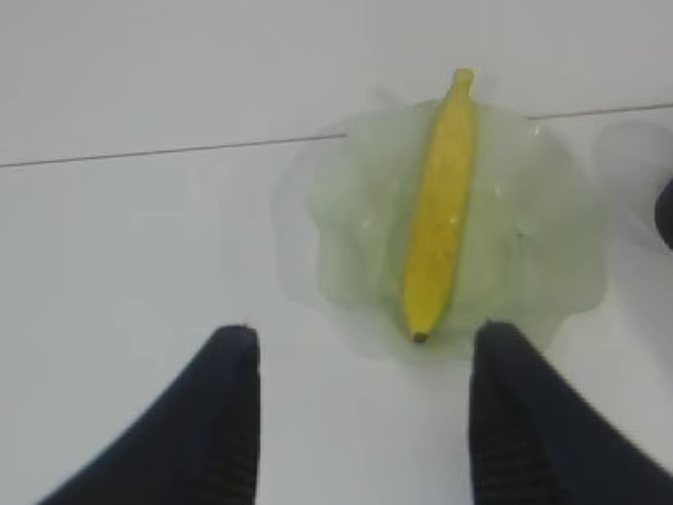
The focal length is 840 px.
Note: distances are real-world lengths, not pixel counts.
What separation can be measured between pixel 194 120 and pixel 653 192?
1.241 feet

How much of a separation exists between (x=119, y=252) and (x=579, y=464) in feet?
1.916

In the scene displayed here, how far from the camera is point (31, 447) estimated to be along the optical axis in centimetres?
57.4

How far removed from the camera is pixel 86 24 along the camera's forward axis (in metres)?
0.732

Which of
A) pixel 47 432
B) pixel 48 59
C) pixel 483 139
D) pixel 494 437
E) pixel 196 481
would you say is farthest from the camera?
pixel 48 59

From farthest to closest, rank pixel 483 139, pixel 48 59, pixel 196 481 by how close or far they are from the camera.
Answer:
pixel 48 59
pixel 483 139
pixel 196 481

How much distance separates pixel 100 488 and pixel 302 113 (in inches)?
24.83

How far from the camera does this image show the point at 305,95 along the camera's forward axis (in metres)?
0.706

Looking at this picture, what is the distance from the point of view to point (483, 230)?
650mm

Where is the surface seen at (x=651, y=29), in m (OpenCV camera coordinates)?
(0.288, -0.203, 0.751)

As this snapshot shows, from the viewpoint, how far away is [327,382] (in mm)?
599

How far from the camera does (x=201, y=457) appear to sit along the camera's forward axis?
87mm

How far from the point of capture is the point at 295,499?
1.852ft

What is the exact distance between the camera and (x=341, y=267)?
60.7 cm

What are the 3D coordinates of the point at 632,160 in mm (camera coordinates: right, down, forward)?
(245, -76, 689)

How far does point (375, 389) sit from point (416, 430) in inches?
1.53

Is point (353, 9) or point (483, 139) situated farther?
point (353, 9)

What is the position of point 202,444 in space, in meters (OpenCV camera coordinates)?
(-0.014, 0.019, 0.089)

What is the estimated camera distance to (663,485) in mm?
81

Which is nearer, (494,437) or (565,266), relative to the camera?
(494,437)

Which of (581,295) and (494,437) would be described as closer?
(494,437)

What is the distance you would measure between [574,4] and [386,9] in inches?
6.95

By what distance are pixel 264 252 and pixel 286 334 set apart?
0.068 metres
